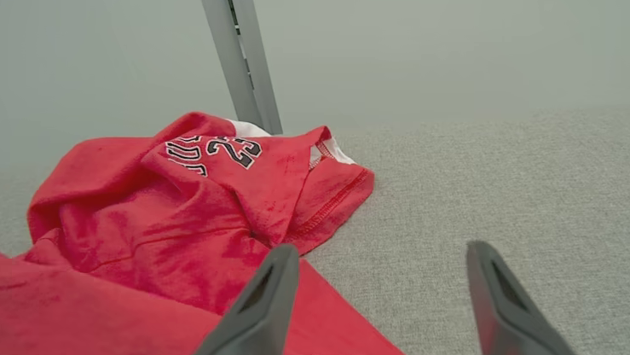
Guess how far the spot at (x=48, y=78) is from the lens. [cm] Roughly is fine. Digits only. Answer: 78
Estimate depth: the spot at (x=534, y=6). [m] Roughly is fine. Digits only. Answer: 0.64
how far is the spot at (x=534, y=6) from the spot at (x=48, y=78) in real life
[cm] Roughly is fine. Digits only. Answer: 81
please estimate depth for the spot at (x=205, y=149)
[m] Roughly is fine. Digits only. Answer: 0.29
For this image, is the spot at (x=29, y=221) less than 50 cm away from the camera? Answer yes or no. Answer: Yes.
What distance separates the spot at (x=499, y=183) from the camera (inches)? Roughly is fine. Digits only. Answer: 12
